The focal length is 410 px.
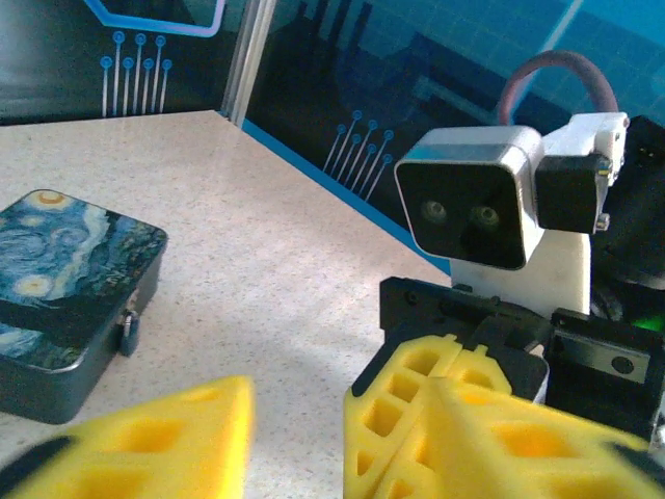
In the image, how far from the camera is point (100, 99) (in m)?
0.65

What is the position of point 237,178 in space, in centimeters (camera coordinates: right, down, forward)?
(-15.8, -11.7, 67.1)

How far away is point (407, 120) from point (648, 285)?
1.907 feet

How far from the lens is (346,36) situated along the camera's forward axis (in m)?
0.72

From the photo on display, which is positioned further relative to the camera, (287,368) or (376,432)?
(287,368)

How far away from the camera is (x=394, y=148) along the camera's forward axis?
2.407ft

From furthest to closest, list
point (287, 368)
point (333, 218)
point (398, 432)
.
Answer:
point (333, 218)
point (287, 368)
point (398, 432)

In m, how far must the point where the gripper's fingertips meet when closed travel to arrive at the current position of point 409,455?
0.03

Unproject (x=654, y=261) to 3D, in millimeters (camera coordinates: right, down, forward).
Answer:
(136, 5, 169)

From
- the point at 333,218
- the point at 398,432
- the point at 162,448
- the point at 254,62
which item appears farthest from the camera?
the point at 254,62

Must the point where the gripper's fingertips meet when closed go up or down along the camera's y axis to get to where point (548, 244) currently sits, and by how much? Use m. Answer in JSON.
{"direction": "up", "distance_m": 0.036}

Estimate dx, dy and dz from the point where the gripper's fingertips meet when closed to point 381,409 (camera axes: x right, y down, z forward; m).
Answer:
(0.014, 0.015, 0.032)

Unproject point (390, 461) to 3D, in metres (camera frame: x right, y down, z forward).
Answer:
(0.016, 0.058, 0.109)

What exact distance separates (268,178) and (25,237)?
1.386 feet

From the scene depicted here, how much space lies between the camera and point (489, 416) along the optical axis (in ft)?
0.23

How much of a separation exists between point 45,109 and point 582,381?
73.4 centimetres

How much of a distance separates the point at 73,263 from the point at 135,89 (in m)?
0.48

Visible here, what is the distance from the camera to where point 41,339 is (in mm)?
271

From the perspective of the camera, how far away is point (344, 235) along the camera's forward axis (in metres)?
0.66

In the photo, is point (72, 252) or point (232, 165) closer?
point (72, 252)

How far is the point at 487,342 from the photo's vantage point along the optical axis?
0.433ft

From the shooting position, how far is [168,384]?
0.36 m

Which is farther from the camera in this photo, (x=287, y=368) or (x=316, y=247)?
(x=316, y=247)

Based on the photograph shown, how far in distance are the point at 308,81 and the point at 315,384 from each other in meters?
0.60

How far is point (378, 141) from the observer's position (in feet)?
2.45

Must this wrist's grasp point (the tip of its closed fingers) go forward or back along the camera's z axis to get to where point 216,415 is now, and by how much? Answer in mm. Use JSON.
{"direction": "back", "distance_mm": 21}

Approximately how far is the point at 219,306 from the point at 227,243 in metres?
0.11
